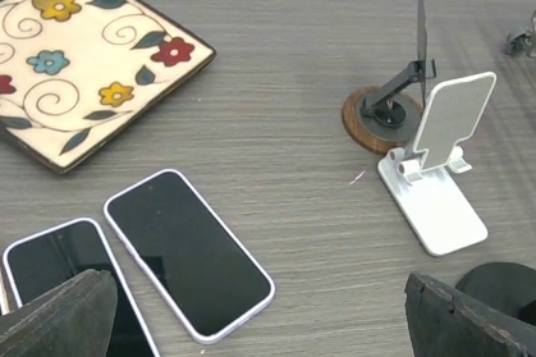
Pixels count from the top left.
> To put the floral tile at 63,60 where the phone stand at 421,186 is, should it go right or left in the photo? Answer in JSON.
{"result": "right"}
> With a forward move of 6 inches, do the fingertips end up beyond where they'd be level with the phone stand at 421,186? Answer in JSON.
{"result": false}
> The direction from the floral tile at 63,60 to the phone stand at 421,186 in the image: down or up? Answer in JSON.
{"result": "down"}
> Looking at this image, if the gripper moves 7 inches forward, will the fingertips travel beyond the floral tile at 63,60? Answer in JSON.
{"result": false}
